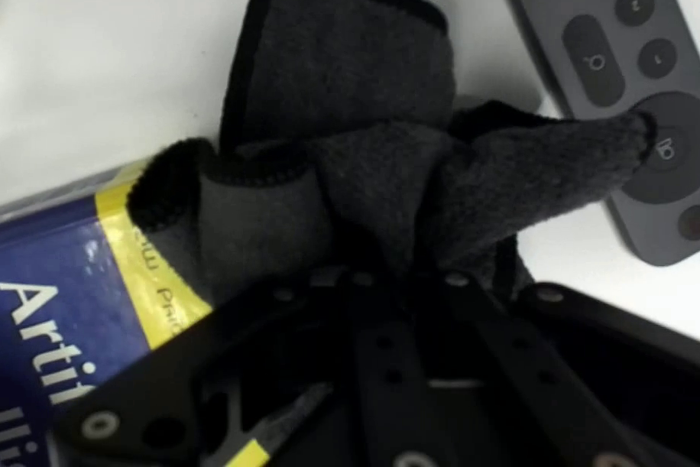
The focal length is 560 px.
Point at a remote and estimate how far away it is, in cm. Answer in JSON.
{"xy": [627, 70], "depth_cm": 18.9}
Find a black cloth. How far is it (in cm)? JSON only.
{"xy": [348, 62], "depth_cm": 15.8}
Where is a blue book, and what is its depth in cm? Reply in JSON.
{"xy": [30, 261], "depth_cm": 15.5}
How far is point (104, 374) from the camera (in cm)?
16.2
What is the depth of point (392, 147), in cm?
14.2
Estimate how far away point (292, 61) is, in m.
0.160
